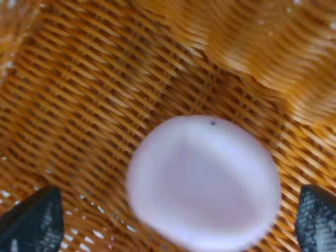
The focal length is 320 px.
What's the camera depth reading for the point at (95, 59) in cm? 18.0 cm
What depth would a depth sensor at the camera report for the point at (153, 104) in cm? 18.0 cm
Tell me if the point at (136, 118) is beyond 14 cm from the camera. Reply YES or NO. YES
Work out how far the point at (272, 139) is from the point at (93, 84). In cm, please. 10.5 cm
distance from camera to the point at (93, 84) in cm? 18.2 cm
